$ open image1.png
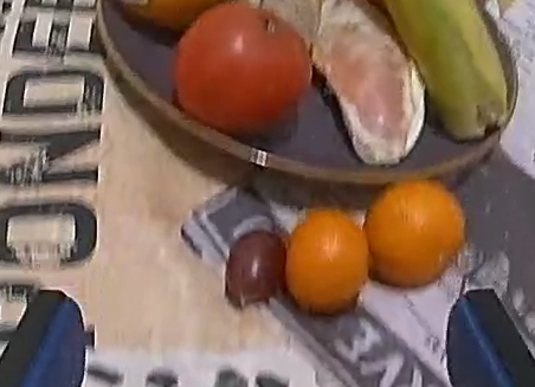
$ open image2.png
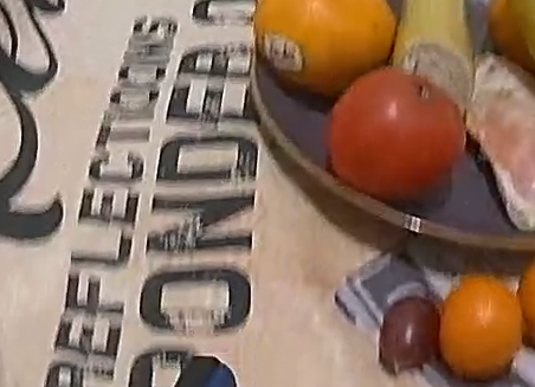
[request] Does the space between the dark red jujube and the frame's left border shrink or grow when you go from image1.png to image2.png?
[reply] grow
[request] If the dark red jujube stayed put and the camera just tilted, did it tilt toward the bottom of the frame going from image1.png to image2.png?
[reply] no
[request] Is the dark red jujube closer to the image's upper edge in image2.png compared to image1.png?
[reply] no
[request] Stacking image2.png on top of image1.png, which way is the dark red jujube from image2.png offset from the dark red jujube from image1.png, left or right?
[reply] right
